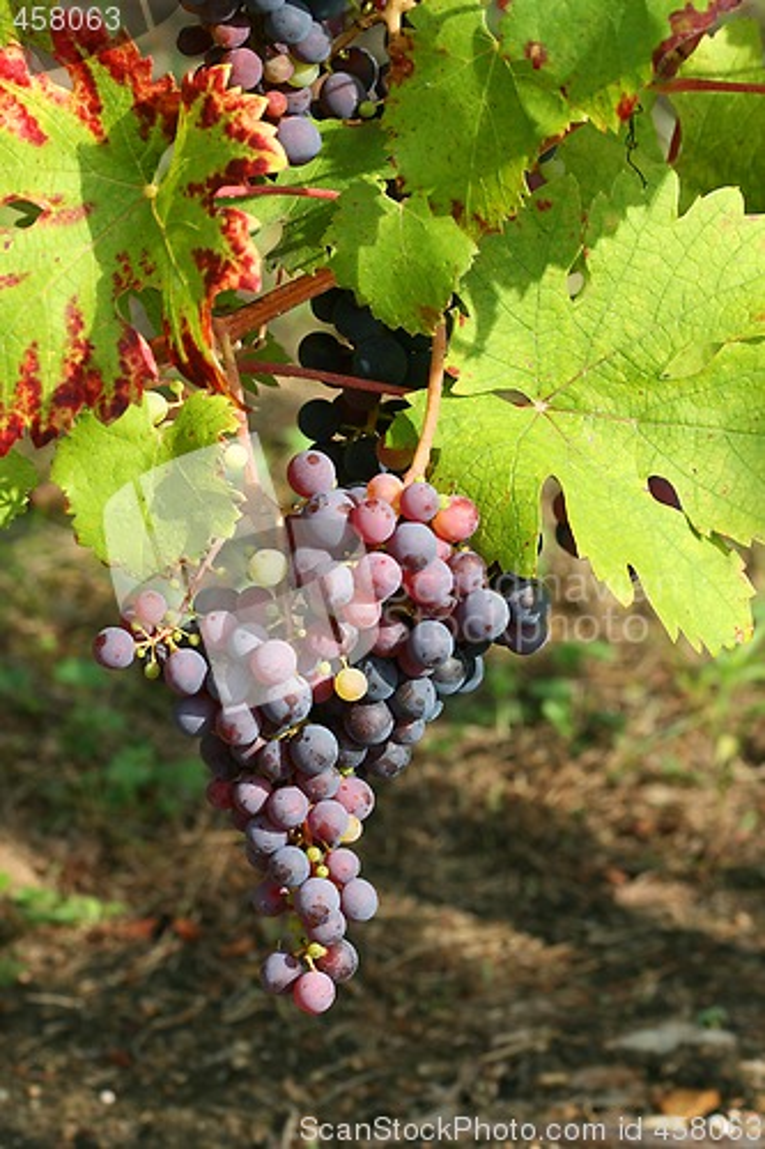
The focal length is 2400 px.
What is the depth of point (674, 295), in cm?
78.3
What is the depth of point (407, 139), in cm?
73.5
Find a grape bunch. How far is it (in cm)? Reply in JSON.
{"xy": [325, 688], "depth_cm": 75.3}
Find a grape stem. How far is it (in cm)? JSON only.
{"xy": [260, 311], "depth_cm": 78.9}
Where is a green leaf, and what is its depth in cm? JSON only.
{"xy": [150, 486], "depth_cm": 75.0}
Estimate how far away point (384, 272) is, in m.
0.74
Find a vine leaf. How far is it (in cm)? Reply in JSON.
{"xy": [619, 394], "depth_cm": 78.9}
